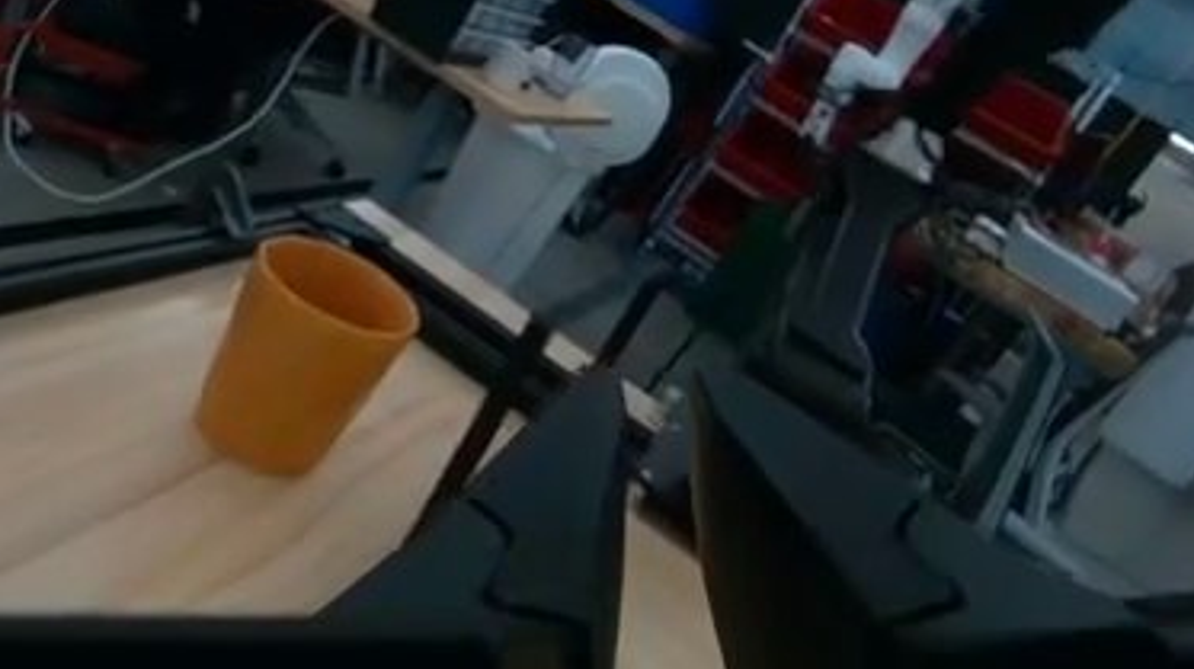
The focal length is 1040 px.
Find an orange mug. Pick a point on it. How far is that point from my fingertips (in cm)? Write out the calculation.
Where the fingertips would meet: pixel (663, 421), depth ≈ 11.0 cm
Orange mug: pixel (321, 324), depth ≈ 48.9 cm
Ahead = object depth - fingertip depth = 48.9 - 11.0 = 37.9 cm
Right of the fingertips ≈ -12.6 cm
Down from the fingertips ≈ 2.1 cm
Straight-line distance = √(ahead² + right² + down²) = √(37.9² + (-12.6)² + 2.1²) = 40.0 cm
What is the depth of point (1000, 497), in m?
1.835
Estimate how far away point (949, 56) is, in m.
0.756
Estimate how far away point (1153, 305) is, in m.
2.366
